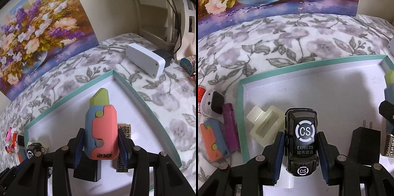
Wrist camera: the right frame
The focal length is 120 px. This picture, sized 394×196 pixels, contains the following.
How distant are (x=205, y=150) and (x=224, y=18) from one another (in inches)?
14.63

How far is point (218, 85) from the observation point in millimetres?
213

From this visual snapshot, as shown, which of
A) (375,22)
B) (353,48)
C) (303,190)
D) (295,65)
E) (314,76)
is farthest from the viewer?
(375,22)

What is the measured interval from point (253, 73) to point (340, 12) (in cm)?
32.4

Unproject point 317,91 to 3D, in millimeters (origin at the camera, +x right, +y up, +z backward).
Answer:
(35, 10, -194)

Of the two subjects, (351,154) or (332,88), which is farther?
(332,88)

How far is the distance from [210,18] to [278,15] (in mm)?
227

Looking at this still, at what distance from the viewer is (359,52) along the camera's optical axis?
0.770 ft

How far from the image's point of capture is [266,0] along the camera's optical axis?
0.263m

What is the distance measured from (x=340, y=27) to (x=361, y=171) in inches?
12.84

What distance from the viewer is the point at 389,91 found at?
13.1cm

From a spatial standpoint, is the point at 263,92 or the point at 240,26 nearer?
the point at 263,92

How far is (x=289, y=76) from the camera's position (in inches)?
7.83

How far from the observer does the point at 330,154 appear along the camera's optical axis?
7.9 centimetres

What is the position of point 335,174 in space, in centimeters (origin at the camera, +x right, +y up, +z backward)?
(2.4, -4.7, -6.3)

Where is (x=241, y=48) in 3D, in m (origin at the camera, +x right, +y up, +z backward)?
(-0.123, 0.113, -0.244)

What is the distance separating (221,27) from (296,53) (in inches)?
11.69

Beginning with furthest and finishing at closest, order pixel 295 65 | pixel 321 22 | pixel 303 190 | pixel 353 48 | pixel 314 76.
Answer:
pixel 321 22 > pixel 353 48 > pixel 314 76 > pixel 295 65 > pixel 303 190

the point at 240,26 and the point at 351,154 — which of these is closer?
the point at 351,154

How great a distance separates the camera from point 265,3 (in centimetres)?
27.0

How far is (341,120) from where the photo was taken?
17.3cm

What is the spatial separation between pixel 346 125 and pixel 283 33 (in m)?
0.239

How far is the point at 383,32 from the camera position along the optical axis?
0.916 feet
